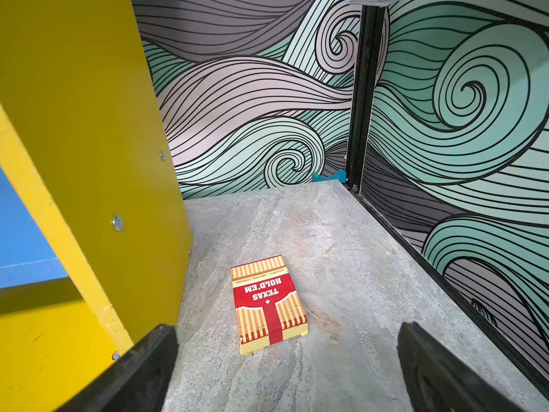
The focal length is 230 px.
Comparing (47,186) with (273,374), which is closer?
(47,186)

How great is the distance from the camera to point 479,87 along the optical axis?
258mm

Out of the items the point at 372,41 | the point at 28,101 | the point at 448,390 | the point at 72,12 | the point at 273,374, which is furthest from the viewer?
the point at 372,41

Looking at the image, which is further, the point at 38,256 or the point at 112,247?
the point at 112,247

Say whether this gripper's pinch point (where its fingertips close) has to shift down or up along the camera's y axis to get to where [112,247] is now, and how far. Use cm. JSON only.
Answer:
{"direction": "up", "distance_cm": 2.5}

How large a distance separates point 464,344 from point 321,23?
1.561 feet

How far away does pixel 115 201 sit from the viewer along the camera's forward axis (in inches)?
6.17

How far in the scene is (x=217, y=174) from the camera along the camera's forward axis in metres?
0.506

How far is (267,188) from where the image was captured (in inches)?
19.22

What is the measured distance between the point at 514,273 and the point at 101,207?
40.0cm

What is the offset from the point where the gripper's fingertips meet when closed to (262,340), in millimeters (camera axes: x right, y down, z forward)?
(-14, 66, 120)

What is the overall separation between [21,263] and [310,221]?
328mm

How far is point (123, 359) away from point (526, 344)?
393 millimetres

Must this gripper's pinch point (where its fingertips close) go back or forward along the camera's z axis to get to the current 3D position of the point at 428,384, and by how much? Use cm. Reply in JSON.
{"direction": "back", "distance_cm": 1.9}

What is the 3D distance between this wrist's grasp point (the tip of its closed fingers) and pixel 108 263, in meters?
0.117

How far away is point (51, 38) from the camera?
0.116 meters

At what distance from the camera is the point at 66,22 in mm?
127

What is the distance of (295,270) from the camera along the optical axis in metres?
0.301

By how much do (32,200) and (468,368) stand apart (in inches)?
6.99

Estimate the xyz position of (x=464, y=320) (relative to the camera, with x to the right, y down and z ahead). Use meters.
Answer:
(0.198, 0.111, 0.235)

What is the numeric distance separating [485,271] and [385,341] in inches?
7.15

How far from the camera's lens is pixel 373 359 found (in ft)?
0.682

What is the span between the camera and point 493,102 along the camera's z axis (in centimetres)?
24.5

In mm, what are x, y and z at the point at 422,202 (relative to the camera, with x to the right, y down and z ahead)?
(245, -6, 374)

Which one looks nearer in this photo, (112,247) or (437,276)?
(112,247)

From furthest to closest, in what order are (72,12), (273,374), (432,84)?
(432,84) > (273,374) > (72,12)

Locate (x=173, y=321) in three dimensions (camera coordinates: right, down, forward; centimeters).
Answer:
(-10.1, 10.8, 23.8)
